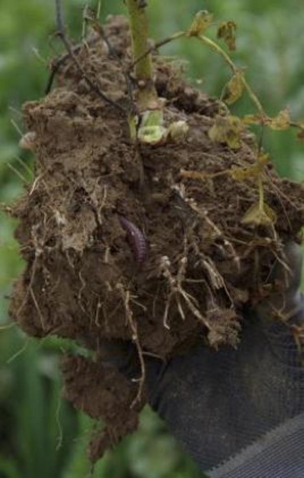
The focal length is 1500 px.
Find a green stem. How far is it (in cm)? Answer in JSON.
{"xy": [235, 72], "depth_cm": 95.0}
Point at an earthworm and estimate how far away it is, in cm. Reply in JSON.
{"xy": [135, 239], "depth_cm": 96.8}
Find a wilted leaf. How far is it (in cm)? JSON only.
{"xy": [259, 215], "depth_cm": 93.8}
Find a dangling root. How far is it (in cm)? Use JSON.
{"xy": [135, 340], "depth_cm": 95.5}
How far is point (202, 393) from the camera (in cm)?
104.6
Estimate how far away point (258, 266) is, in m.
0.987
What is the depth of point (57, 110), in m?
0.999
